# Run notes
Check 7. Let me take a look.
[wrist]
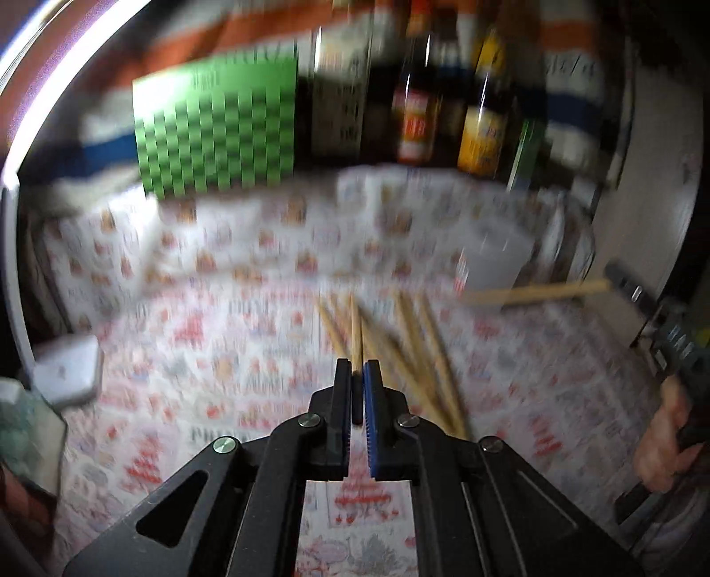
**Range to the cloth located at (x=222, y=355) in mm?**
About 247 mm.

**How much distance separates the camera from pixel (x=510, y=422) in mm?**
About 203 mm.

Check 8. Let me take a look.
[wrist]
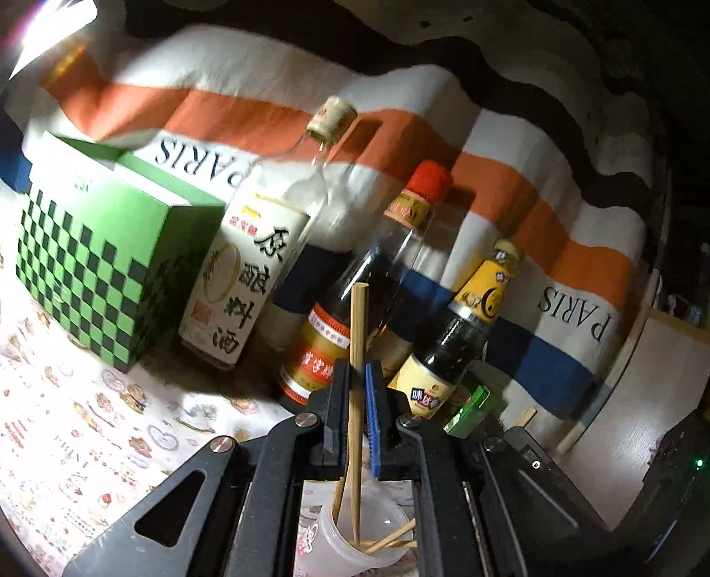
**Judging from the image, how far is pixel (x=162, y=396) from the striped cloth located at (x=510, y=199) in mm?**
About 363 mm.

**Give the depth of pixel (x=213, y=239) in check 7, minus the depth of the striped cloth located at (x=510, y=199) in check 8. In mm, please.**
70 mm.

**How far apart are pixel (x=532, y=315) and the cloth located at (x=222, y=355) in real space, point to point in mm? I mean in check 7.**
About 404 mm.

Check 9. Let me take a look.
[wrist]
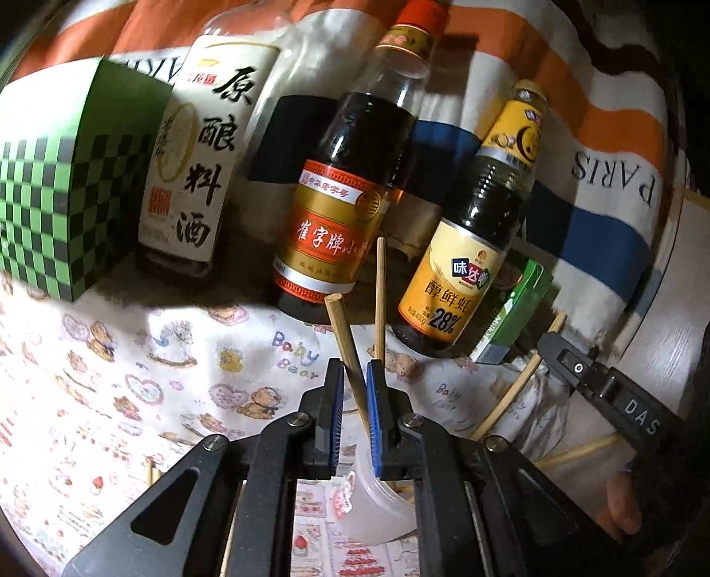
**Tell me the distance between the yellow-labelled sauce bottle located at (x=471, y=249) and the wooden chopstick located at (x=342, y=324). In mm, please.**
About 113 mm.

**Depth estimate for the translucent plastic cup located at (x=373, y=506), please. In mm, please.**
About 136 mm.

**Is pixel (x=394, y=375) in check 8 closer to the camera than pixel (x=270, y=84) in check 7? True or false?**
False.

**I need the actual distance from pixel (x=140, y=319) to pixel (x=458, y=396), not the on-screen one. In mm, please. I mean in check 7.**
About 386 mm.

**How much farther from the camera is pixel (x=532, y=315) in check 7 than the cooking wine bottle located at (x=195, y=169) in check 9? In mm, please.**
212 mm.

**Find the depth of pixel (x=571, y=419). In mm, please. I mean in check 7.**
About 196 mm.

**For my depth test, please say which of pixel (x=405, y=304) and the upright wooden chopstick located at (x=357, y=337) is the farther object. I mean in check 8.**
Pixel (x=405, y=304).

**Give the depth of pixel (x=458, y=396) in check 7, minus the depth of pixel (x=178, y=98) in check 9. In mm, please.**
129 mm.

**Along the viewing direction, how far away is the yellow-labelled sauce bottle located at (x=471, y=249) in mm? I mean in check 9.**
About 173 mm.

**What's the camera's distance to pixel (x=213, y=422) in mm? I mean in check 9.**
About 177 mm.

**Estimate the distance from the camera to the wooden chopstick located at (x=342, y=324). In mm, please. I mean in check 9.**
About 115 mm.

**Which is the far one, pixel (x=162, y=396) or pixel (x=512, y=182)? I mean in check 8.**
Pixel (x=512, y=182).

